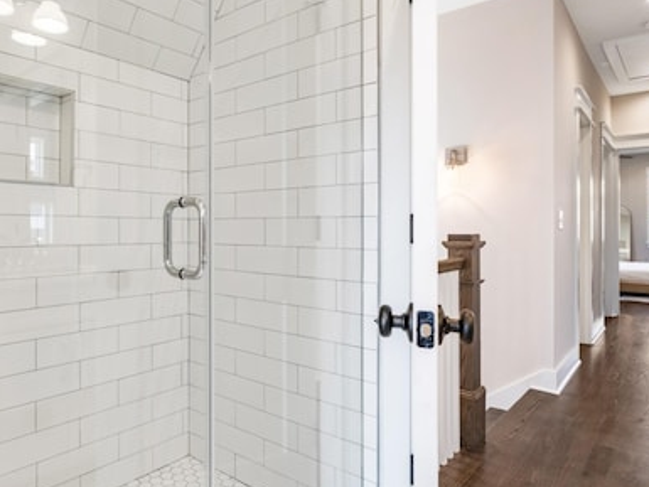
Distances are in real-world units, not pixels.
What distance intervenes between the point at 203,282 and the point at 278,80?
85 cm

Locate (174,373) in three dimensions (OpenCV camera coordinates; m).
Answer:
(-0.70, 0.60, 2.17)

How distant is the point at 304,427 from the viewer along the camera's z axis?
1838 millimetres

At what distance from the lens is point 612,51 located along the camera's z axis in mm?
4908

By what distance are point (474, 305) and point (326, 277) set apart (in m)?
1.08

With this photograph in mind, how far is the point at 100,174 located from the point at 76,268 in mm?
407

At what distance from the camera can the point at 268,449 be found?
192 cm

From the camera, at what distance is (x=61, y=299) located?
6.02ft

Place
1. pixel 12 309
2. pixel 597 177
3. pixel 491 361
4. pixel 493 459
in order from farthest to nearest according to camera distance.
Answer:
pixel 597 177 > pixel 491 361 > pixel 493 459 > pixel 12 309

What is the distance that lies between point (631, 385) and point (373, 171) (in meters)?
3.19

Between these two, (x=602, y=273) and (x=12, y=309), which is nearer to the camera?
(x=12, y=309)

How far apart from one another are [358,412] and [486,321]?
218cm

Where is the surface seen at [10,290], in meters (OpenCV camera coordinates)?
(-1.18, 0.18, 1.69)

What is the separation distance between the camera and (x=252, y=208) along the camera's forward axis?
1.87 meters

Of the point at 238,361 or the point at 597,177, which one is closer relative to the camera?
the point at 238,361

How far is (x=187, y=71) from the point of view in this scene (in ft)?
6.64

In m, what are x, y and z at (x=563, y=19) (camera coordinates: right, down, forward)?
(1.77, -1.69, 3.84)

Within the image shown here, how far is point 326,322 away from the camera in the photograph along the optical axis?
5.80ft

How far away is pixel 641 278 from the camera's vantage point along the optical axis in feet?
25.6

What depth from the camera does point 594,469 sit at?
8.10 feet

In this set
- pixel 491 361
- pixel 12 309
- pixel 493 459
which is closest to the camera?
pixel 12 309

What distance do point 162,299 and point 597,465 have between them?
7.25 ft

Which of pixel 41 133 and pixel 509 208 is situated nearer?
pixel 41 133
